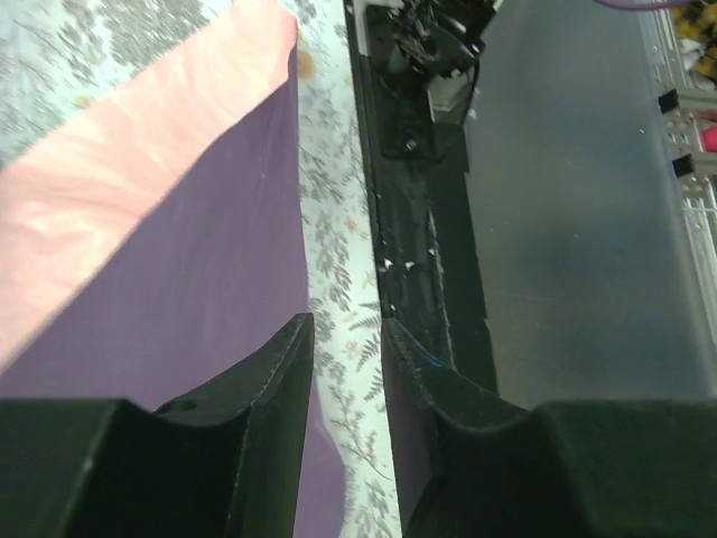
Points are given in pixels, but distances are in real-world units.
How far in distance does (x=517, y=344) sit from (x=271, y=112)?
381 mm

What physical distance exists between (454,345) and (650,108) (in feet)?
1.716

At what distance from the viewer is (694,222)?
0.661m

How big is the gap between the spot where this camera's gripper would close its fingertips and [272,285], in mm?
295

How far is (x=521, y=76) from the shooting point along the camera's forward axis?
598mm

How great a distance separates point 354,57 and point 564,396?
18.62 inches

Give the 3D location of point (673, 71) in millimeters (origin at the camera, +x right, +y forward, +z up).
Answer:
(532, 713, 331)

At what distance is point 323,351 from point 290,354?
13.39 inches

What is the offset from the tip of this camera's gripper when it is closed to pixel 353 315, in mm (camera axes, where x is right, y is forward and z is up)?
(5, 307, -26)

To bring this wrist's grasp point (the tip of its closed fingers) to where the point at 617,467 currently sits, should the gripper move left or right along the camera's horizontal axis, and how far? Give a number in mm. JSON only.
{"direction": "right", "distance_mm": 20}

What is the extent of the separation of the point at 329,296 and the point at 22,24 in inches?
15.18

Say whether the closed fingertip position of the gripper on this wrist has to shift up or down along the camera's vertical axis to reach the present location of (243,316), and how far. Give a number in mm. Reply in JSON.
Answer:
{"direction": "down", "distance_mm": 23}

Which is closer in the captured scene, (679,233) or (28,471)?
(28,471)

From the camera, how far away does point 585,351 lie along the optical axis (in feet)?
1.793

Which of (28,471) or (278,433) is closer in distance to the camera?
(28,471)

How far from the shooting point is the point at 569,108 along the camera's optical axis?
61.7cm

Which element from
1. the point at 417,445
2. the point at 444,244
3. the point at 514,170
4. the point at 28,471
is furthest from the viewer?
the point at 514,170

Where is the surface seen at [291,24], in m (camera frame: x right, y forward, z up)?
(-0.066, 0.496, 0.283)

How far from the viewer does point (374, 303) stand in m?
0.466

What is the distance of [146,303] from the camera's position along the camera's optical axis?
389 mm

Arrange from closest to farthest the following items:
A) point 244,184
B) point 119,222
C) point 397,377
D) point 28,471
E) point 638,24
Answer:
point 28,471 → point 397,377 → point 119,222 → point 244,184 → point 638,24

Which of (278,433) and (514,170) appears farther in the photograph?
(514,170)

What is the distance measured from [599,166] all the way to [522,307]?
0.844ft

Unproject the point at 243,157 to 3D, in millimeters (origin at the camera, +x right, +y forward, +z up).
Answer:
(-107, 441, 116)

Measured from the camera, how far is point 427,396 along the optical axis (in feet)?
0.265

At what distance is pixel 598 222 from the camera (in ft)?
1.953

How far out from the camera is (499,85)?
0.582m
